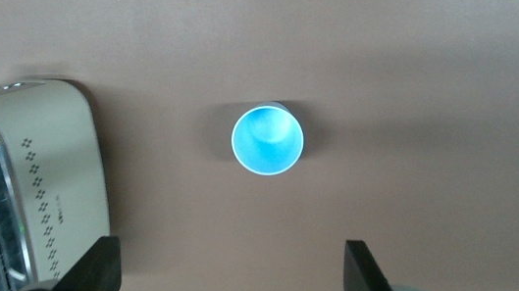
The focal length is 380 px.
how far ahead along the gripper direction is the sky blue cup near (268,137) 32.5 centimetres or so.
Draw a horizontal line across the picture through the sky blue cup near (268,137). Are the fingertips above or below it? In the picture, the fingertips are below the sky blue cup near (268,137).
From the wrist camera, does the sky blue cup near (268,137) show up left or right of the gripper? right
